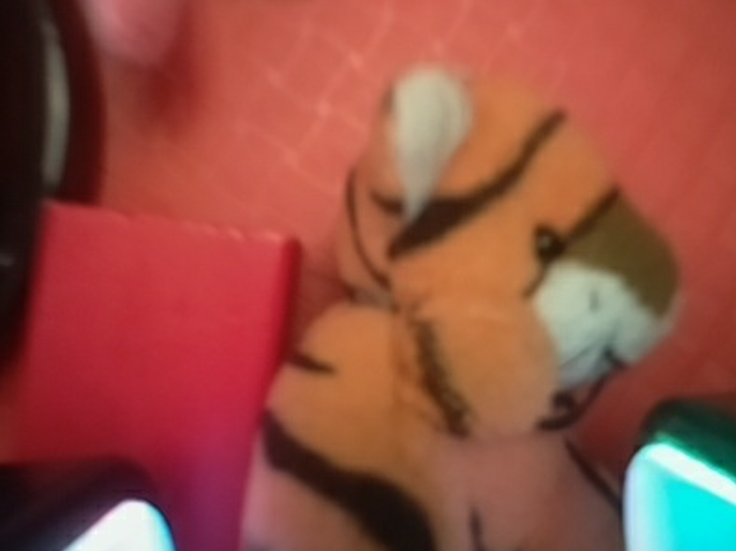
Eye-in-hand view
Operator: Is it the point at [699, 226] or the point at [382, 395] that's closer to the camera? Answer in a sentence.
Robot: The closer one is the point at [382, 395].
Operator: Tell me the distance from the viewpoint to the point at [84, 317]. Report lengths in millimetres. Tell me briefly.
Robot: Maybe 71 millimetres.
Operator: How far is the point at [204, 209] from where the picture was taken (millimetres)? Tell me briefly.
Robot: Roughly 85 millimetres from the viewpoint.
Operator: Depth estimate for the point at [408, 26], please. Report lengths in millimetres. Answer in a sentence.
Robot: It's roughly 87 millimetres from the lens.
